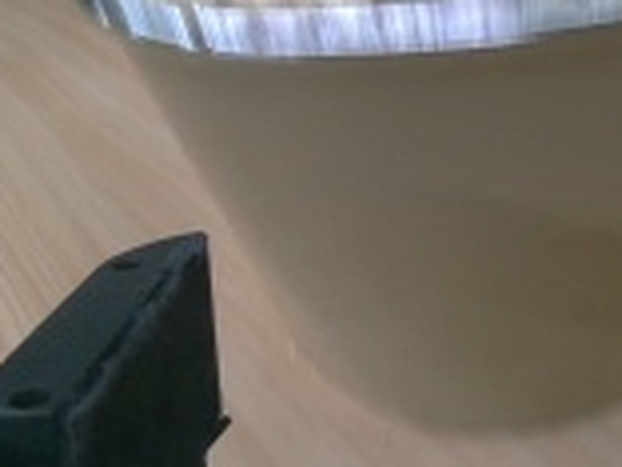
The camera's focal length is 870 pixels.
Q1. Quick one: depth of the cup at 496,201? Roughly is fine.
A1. 147mm

